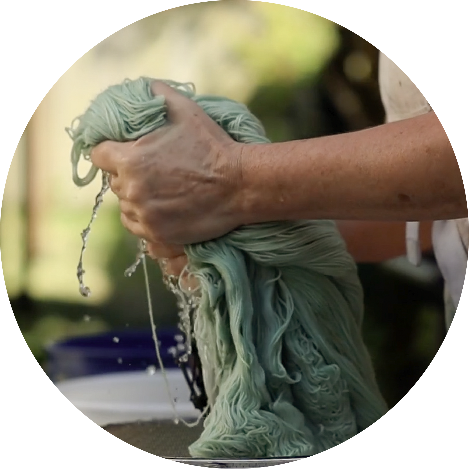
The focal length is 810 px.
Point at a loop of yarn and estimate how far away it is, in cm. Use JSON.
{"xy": [260, 308], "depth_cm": 60.6}
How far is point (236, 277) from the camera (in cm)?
59.0
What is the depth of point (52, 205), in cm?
73.3
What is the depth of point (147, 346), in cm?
73.6
